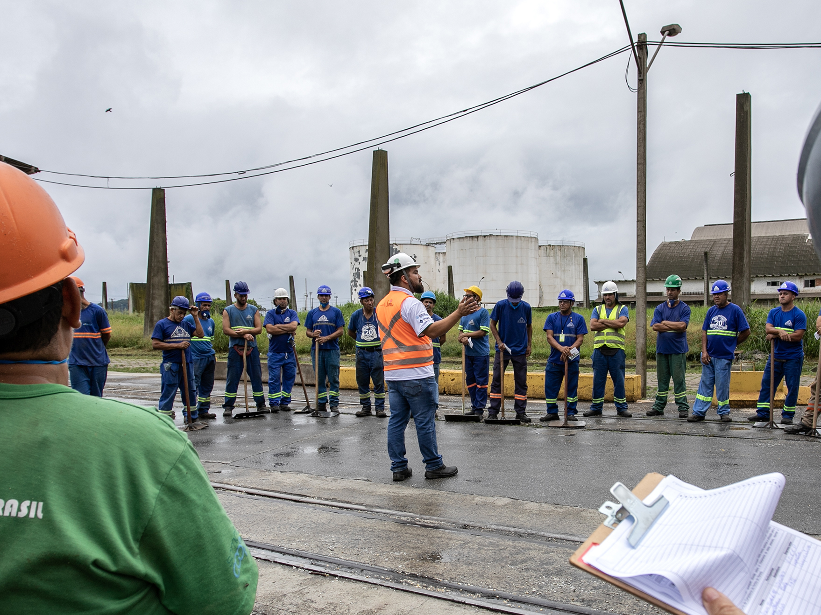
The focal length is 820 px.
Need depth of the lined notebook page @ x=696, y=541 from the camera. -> About 70.8 centimeters.
